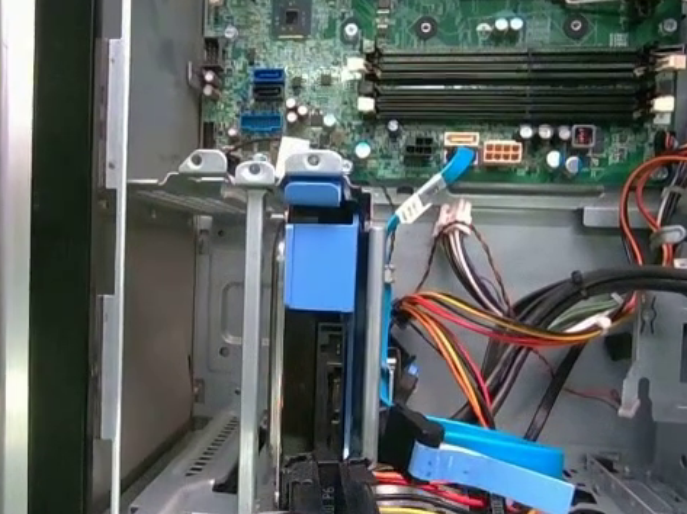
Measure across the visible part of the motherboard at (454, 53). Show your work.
Actual size ≈ 24.1 cm
Opposite edges: (204, 53), (679, 53)
Size in pixels = 679 - 204 = 475 px
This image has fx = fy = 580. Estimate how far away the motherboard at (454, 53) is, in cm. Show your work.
Depth = focal length × actual size / size in pixels = 580 × 24.1 / 475 = 29.4 cm
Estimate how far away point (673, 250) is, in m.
0.273
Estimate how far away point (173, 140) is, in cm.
28.4
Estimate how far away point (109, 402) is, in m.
0.177
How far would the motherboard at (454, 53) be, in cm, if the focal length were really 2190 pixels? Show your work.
Depth = focal length × actual size / size in pixels = 2190 × 24.1 / 475 = 111.1 cm
